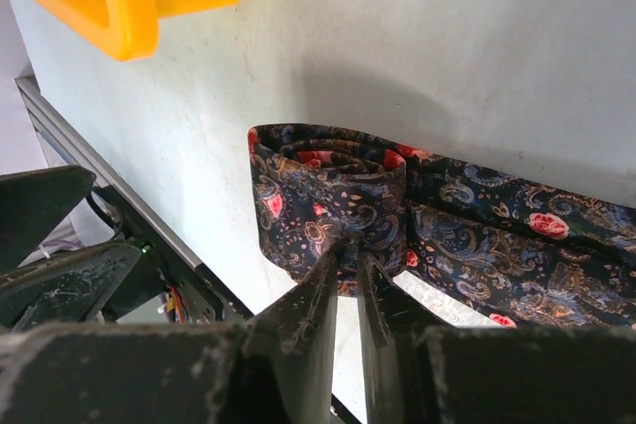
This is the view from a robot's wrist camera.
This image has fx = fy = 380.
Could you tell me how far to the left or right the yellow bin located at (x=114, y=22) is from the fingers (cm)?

left 7.7 centimeters

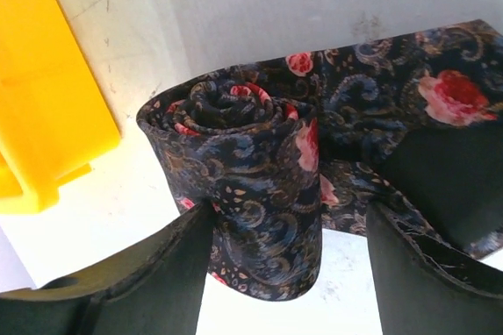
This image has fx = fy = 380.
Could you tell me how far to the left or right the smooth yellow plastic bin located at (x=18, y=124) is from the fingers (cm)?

left 12.4 centimeters

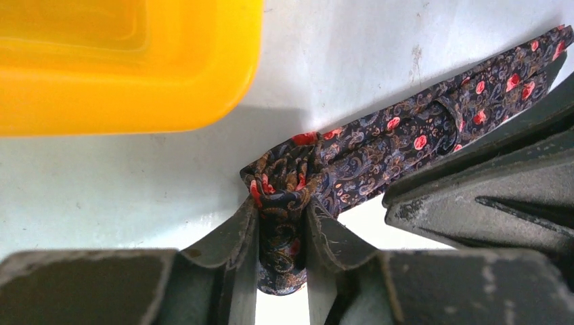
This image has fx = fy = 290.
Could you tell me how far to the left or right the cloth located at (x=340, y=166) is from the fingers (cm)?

right 3.3 centimeters

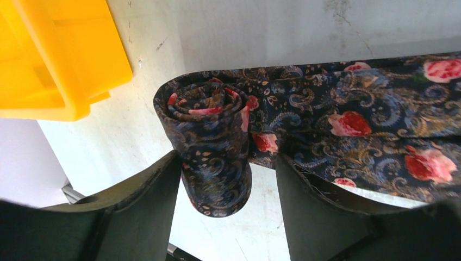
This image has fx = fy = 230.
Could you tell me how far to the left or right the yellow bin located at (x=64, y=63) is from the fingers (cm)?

left 10.4 centimeters

